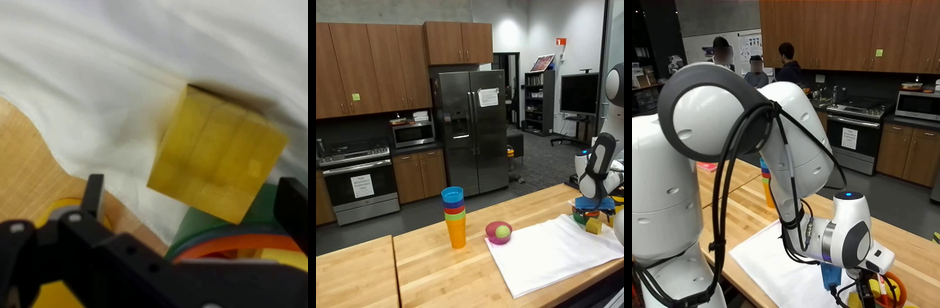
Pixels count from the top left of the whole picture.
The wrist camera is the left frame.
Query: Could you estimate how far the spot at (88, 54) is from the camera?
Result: 17.9 centimetres.
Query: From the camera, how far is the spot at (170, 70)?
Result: 18.0 centimetres.
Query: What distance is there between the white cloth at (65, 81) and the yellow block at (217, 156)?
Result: 10.4 centimetres.
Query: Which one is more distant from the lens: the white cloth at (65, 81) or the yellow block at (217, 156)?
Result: The white cloth.
